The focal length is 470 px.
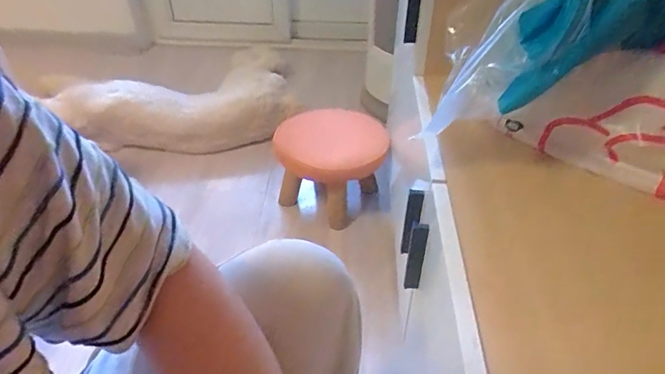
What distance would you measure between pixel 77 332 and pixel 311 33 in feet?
7.332

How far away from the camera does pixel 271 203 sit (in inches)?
51.24

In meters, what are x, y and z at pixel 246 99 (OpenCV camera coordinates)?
(-0.277, -0.284, 1.504)

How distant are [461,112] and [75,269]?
50.2 centimetres

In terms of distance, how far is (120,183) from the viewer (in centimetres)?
30.3

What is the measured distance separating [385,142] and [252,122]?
0.477 m

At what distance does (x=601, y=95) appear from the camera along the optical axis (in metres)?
0.568

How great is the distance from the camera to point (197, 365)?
0.348 meters

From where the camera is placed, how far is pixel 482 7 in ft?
2.589

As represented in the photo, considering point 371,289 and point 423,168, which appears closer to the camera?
point 371,289

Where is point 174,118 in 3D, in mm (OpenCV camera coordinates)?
(-484, -209, 1424)

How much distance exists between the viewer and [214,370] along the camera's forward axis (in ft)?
1.144

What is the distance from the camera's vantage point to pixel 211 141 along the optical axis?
4.814 feet

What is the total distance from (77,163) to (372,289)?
738mm

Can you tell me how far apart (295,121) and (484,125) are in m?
0.668

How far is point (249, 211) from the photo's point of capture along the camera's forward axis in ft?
4.329

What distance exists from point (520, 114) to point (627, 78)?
0.133m

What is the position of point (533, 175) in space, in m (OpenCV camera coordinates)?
(0.248, -0.014, 0.573)

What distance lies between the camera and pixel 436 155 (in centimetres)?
60.5

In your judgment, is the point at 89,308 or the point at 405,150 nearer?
the point at 89,308

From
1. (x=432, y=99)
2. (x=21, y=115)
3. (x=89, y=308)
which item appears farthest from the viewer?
(x=432, y=99)

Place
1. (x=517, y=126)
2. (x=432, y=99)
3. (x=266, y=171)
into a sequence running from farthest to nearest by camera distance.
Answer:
1. (x=266, y=171)
2. (x=432, y=99)
3. (x=517, y=126)

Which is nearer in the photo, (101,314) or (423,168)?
(101,314)
